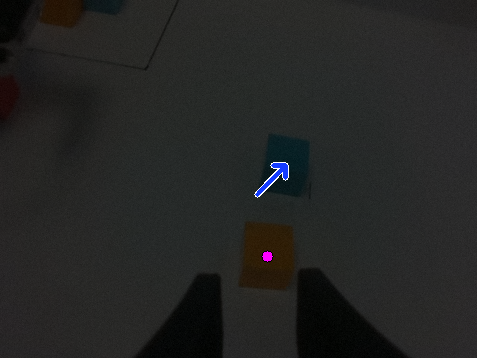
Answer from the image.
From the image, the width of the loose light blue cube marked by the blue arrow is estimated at 1.6 inches.
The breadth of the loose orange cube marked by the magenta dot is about 1.6 inches.
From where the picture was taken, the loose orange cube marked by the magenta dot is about 13.8 inches away.
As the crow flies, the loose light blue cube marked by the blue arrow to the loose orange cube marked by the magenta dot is 3.8 inches.
